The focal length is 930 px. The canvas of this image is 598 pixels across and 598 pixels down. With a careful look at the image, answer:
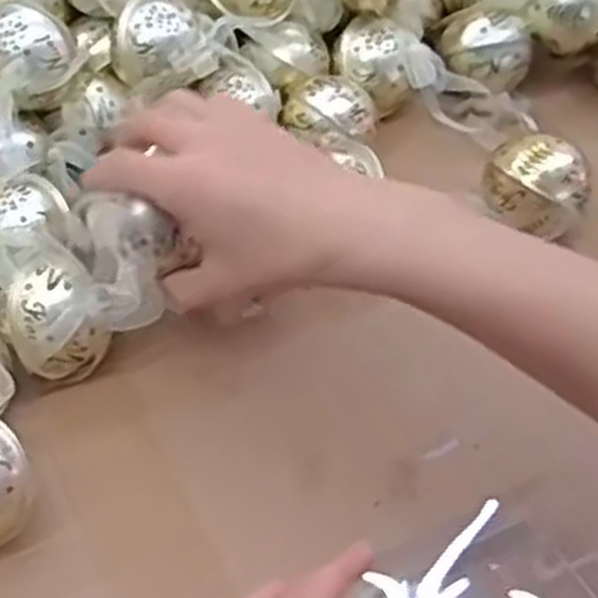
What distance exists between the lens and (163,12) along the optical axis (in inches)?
19.50

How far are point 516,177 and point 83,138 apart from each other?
9.16 inches

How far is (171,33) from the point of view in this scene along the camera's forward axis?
496 millimetres

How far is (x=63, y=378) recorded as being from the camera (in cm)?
44.8

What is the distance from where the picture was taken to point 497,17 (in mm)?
569

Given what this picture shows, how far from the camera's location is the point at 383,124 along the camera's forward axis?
23.26 inches

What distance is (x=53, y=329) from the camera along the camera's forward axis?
1.384ft

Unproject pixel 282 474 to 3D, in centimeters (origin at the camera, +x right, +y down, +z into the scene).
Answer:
(-0.8, 8.2, 43.3)

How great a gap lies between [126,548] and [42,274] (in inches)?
5.14

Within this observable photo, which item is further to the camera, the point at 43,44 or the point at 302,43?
the point at 302,43

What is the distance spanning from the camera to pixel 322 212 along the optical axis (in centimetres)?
37.6

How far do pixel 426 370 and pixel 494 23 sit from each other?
0.747 ft

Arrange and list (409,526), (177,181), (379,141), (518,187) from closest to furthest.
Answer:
1. (177,181)
2. (409,526)
3. (518,187)
4. (379,141)

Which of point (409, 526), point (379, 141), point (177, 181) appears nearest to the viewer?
point (177, 181)

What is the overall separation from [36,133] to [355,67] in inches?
7.60

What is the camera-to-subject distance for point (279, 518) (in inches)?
16.52

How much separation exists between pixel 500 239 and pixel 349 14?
0.26 m

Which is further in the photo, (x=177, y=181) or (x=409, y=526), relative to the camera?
(x=409, y=526)

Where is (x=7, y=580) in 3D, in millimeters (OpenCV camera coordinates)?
(-125, 121, 389)

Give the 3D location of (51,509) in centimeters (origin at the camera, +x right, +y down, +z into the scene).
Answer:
(-11.1, 9.5, 40.9)

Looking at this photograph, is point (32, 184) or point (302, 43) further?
point (302, 43)

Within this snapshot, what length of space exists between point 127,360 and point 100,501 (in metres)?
0.08

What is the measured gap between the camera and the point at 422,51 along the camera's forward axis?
21.69 inches
